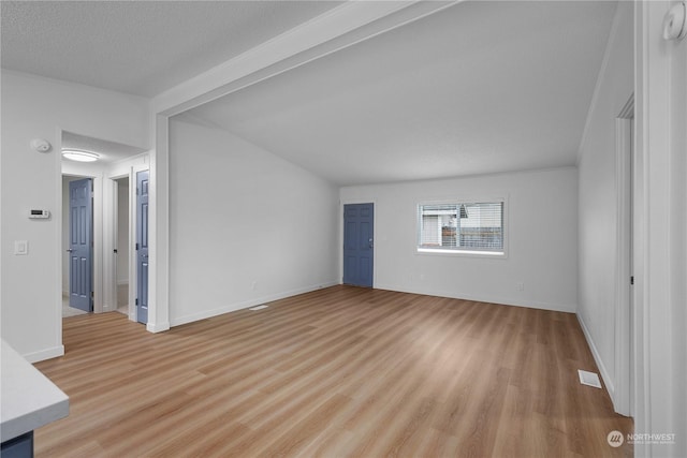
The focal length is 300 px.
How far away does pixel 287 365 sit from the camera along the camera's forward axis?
2973 millimetres

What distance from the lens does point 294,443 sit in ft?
6.17

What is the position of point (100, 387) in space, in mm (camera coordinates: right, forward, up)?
(-2015, 2516, -1317)

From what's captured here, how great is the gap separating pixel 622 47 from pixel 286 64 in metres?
2.47

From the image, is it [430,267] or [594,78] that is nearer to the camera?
[594,78]

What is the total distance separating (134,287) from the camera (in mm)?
4398

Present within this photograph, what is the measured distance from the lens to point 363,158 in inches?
210

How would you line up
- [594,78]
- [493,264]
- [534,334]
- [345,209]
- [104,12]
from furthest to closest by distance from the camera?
[345,209]
[493,264]
[534,334]
[594,78]
[104,12]

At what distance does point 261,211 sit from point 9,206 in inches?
120

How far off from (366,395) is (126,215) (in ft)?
24.1

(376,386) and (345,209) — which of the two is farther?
(345,209)

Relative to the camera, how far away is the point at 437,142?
173 inches

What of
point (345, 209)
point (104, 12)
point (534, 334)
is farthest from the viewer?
point (345, 209)

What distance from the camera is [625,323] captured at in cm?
215

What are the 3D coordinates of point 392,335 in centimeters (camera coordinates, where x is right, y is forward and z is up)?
(62, 386, -135)

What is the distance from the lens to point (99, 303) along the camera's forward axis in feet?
16.0

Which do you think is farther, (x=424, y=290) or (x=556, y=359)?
(x=424, y=290)

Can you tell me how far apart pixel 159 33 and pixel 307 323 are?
360 centimetres

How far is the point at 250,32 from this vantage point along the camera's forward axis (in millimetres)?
2557

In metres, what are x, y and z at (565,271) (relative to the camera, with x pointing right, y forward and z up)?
(3.64, 4.98, -0.71)

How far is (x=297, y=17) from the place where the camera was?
7.81ft

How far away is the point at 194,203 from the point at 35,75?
2.00m

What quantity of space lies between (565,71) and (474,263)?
375 cm
